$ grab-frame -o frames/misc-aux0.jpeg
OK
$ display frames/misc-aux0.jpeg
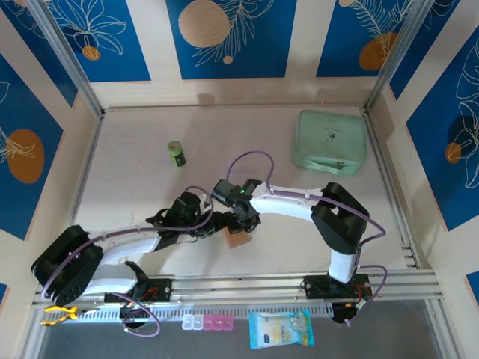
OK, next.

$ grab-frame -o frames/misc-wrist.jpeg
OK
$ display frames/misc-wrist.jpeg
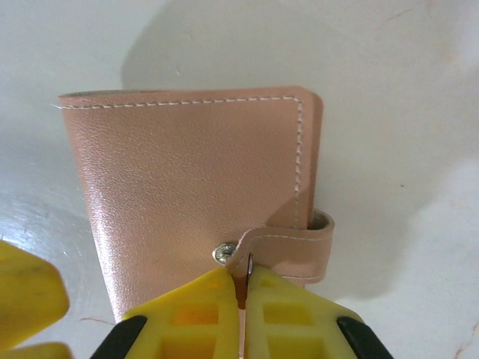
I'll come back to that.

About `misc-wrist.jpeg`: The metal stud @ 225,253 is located 0.5 in from the end effector's fingertips.
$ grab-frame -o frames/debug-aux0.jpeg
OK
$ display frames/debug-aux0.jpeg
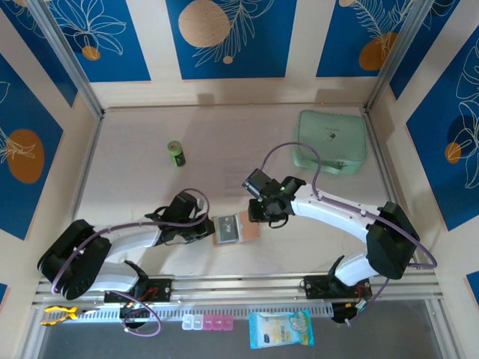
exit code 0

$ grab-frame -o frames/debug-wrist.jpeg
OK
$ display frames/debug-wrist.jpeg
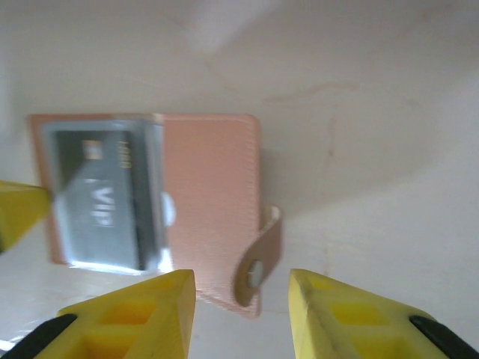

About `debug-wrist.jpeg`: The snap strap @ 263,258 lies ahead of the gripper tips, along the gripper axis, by 1.9 in.
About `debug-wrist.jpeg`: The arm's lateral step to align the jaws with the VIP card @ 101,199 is 3.3 in left.
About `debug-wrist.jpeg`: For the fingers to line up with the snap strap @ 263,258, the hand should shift 0.4 in right.
